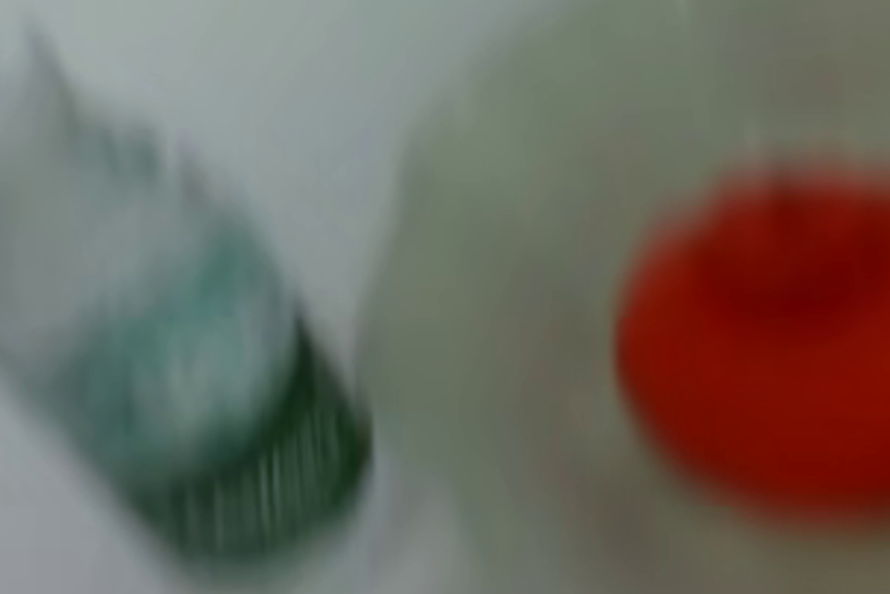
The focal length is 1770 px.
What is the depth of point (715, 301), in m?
0.36
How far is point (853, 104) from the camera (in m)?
0.44
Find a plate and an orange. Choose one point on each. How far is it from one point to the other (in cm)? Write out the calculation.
Plate: pixel (562, 172), depth ~ 42.9 cm
Orange: pixel (826, 348), depth ~ 35.8 cm
Offset in the image plane ~ 5.5 cm
Depth offset = 42.9 - 35.8 = 7.1 cm
Total distance = sqrt(offset in the image plane**2 + depth offset**2) = sqrt(5.5**2 + 7.1**2) = 9.0 cm
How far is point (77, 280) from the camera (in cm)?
33.1
